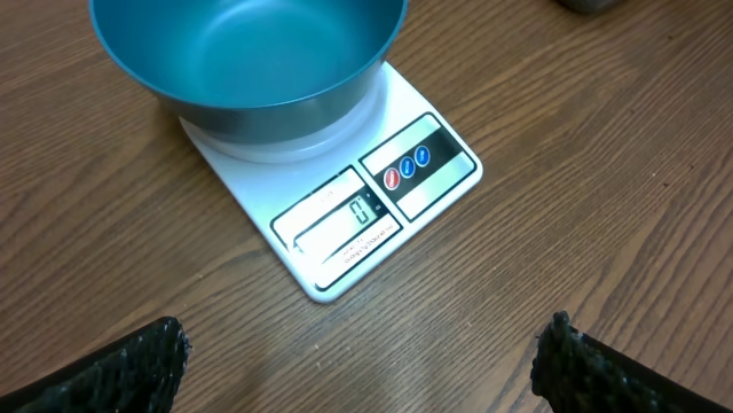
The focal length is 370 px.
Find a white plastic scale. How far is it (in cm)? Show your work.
Position in the image: (339, 191)
Opposite edges: (250, 216), (416, 90)
Size in pixels = √((416 − 250)² + (216 − 90)²) = 208 px
Actual size ≈ 15.0 cm
Distance = focal length × actual size ÷ size in pixels = 370 × 15.0 ÷ 208 = 26.7 cm
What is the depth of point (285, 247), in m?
0.230
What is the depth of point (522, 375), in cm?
22.9
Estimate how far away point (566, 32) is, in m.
0.341
